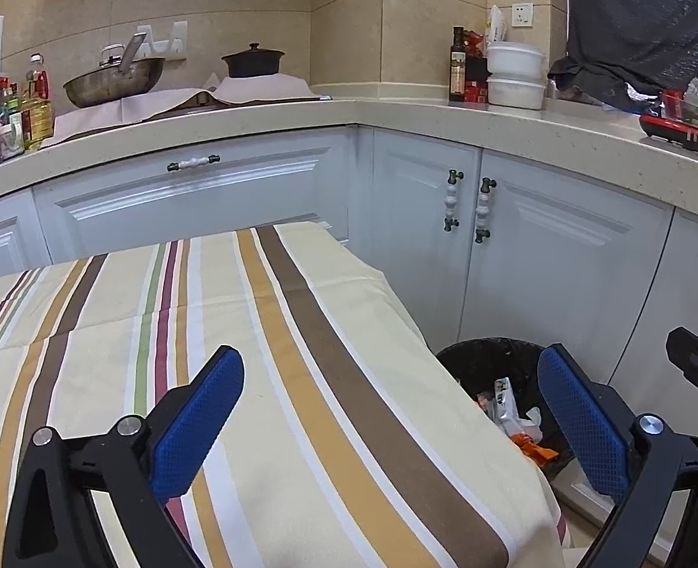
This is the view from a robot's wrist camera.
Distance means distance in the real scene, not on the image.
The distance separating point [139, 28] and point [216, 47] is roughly 30cm.
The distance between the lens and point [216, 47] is 100cm.
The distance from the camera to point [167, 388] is 26cm.
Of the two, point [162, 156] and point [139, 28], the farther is point [139, 28].
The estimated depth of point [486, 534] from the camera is 15cm.
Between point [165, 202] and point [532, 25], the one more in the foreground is point [165, 202].
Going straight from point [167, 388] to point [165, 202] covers 55cm.
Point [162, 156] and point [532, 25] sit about 110cm from each other.
